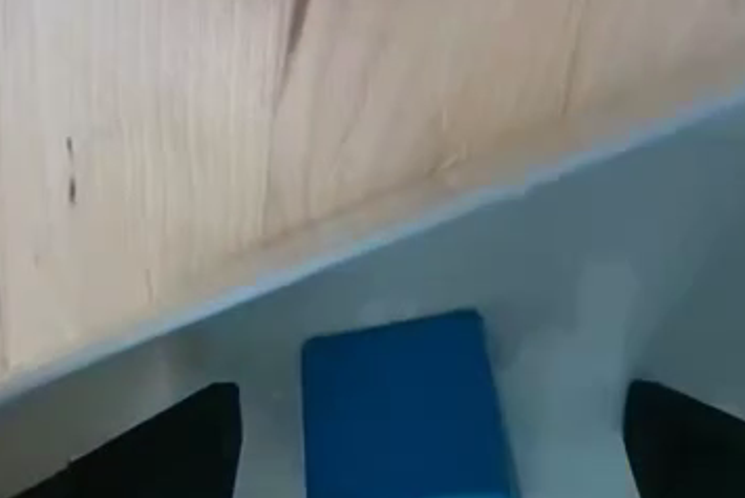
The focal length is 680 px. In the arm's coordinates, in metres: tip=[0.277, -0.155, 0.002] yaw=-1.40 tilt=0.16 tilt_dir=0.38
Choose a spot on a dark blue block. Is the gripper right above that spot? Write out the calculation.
Dark blue block: pixel (403, 429)
Where the gripper would land: (424, 410)
Error right in the picture ≈ -0.004 m
Error up in the picture ≈ -0.003 m
Picture right, in the arm's axes = (cos(yaw), sin(yaw)) = (cos(-1.40), sin(-1.40)) = (0.170, -0.985)
Picture up, in the arm's axes = (-sin(yaw), cos(yaw)) = (0.985, 0.170)
Move = error right × picture right + error up × picture up = -0.004 × (0.170, -0.985) + (-0.003) × (0.985, 0.170) = (-0.004, 0.003) m
Target = tip + move = (0.277, -0.155) + (-0.004, 0.003) = (0.273, -0.152) m
Distance to move = √((-0.004)² + 0.003²) = 0.005 m
Lined up (within 0.02 m)? 0.005 < 0.02, so yes
